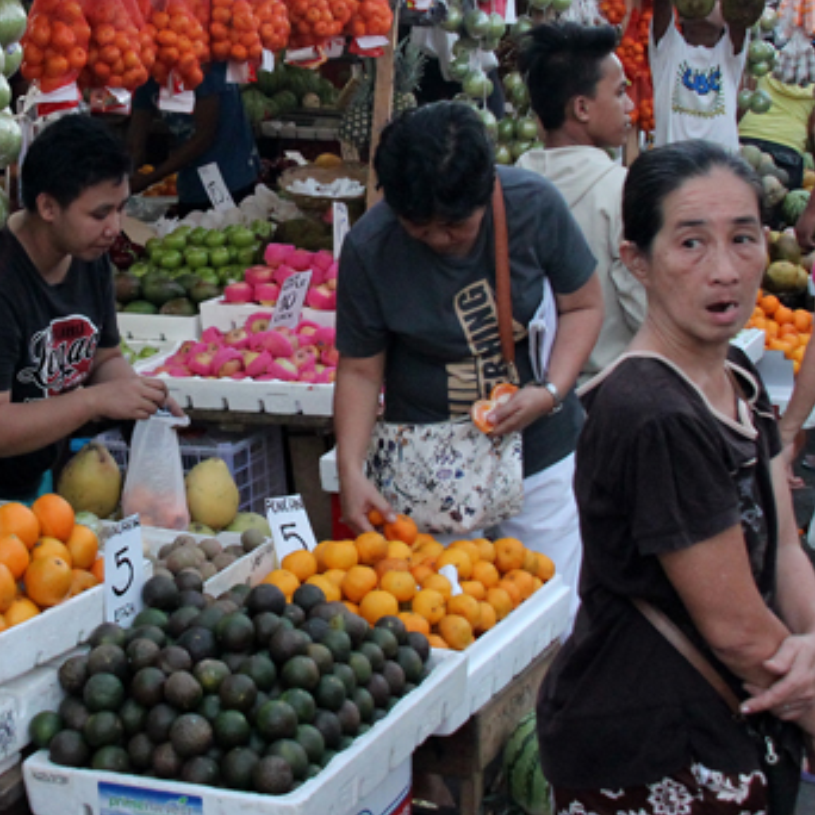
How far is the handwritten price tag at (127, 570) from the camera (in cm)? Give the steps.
Opposite edges: (122, 520), (128, 625)
True size: about 22.3 cm
Apparent size = sqrt((128 - 122)^2 + (625 - 520)^2) = 105 px
Focal length: about 1440 px
Depth = focal length * true size / apparent size = 1440 * 22.3 / 105 = 305.8 cm
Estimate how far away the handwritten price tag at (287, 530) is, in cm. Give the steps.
Opposite edges: (282, 496), (296, 551)
True size: about 13.6 cm
Apparent size = sqrt((296 - 282)^2 + (551 - 496)^2) = 57 px
Depth = focal length * true size / apparent size = 1440 * 13.6 / 57 = 343.6 cm
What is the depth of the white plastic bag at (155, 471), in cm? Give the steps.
Opposite edges: (158, 412), (171, 529)
True size: about 30.3 cm
Apparent size = sqrt((171 - 158)^2 + (529 - 412)^2) = 118 px
Depth = focal length * true size / apparent size = 1440 * 30.3 / 118 = 369.8 cm
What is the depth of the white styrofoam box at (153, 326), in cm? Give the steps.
Opposite edges: (117, 326), (199, 331)
True size: about 32.2 cm
Apparent size = sqrt((199 - 117)^2 + (331 - 326)^2) = 82 px
Depth = focal length * true size / apparent size = 1440 * 32.2 / 82 = 565.5 cm
